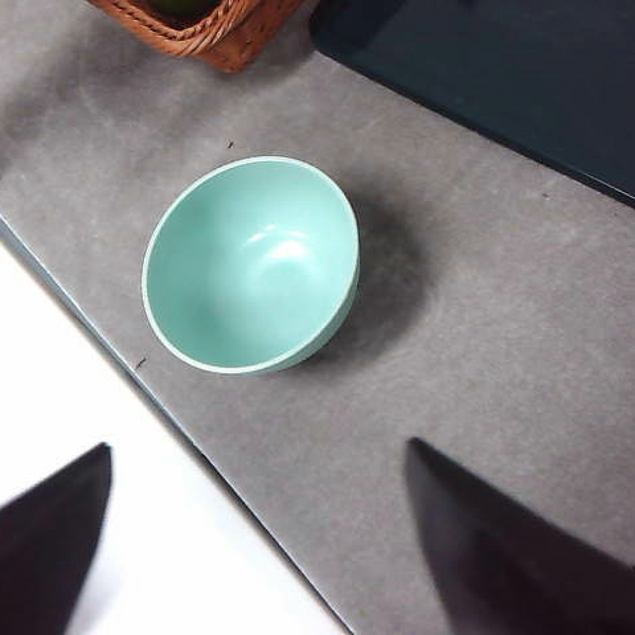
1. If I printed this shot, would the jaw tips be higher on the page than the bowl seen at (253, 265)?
No.
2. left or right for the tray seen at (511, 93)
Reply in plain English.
My answer: right.
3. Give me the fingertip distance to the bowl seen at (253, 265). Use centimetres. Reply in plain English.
24.7 centimeters in a straight line.
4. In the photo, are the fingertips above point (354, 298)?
No.
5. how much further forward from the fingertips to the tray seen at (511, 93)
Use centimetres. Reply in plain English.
The tray seen at (511, 93): 25.2 centimeters.
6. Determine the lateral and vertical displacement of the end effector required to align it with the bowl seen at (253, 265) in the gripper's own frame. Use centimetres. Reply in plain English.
Move 0.2 centimeters to the left and 3.0 centimeters down.
